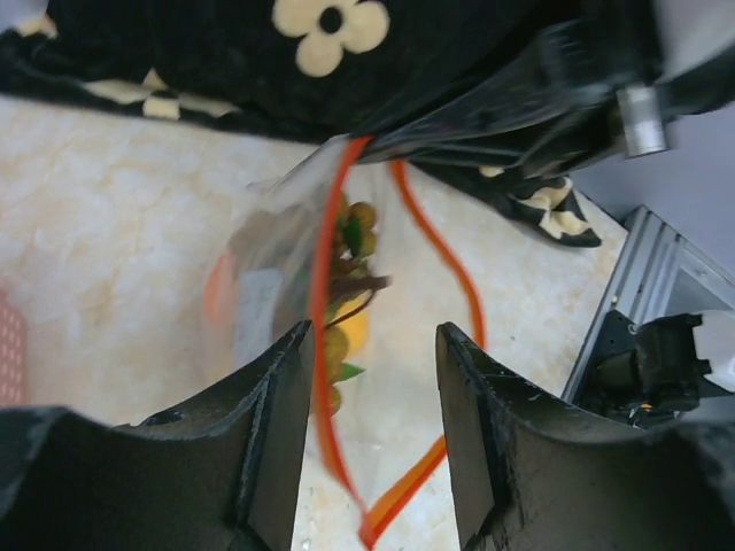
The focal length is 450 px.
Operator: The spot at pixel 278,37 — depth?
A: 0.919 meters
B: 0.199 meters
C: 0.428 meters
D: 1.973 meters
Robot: C
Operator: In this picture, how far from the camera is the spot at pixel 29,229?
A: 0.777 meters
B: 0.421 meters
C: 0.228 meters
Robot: B
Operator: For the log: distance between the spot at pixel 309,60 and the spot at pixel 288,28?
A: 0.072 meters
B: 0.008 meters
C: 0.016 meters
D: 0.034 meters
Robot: D
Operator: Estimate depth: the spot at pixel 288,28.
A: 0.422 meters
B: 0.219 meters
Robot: A
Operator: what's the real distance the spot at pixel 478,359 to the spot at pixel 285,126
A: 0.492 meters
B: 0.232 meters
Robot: A
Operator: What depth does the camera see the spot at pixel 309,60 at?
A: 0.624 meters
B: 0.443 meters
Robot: B
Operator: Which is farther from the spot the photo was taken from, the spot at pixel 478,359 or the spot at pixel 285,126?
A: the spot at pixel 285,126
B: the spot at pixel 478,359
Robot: A
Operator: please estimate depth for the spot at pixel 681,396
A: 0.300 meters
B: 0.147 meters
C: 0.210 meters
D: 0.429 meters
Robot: D
